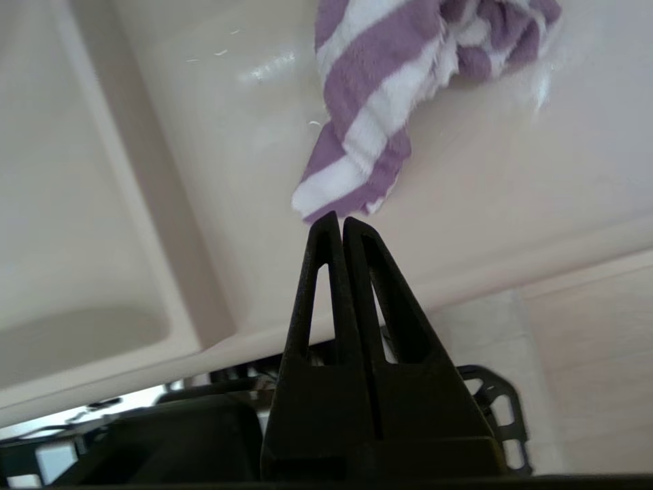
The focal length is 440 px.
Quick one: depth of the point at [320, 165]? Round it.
30 cm

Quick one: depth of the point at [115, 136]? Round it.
29 cm

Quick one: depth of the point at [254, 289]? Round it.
34 cm

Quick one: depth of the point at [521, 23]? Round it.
26 cm

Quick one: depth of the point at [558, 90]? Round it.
28 cm

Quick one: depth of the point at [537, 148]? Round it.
29 cm

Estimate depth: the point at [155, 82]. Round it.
32 cm

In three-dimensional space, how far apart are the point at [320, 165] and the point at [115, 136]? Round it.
14 cm

